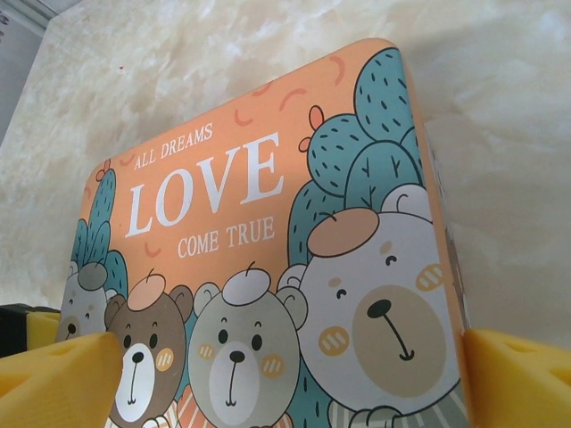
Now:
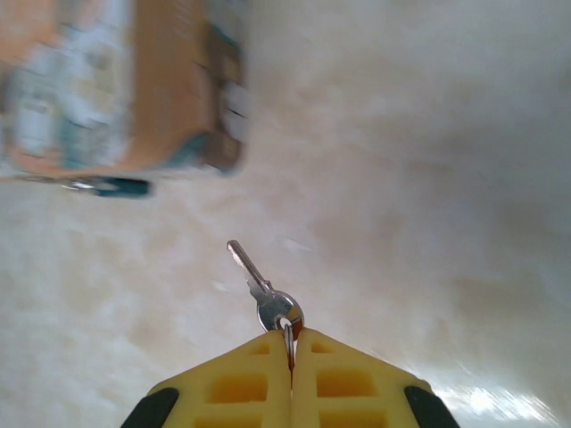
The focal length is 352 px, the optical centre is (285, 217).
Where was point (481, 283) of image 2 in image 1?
out of view
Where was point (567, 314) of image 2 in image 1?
out of view
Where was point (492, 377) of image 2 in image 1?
out of view
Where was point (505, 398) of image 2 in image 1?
out of view
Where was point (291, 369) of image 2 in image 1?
on the gripper
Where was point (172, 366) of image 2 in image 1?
out of view
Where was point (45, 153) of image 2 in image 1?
out of view
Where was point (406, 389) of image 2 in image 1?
on the gripper
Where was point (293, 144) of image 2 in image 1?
out of view
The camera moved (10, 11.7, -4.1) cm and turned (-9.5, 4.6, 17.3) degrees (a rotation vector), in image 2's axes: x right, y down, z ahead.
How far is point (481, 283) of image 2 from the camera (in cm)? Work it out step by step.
Match in image 1: out of view, so can't triangulate
Estimated depth: about 13.3 cm
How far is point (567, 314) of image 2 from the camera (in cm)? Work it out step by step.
Match in image 1: out of view, so can't triangulate
Estimated depth: about 12.0 cm
